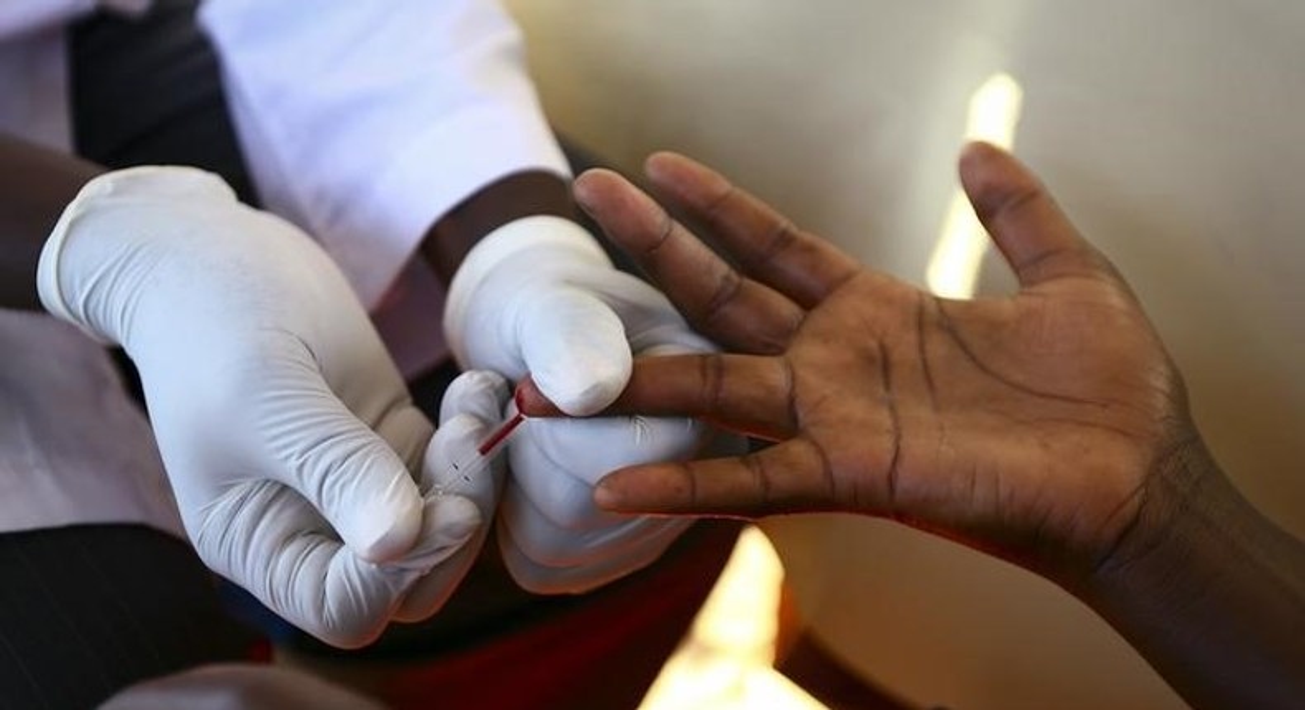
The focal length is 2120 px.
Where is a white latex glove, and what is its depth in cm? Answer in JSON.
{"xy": [260, 398], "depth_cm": 60.2}
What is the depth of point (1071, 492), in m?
0.62
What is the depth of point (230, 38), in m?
0.79
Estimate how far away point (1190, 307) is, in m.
0.72
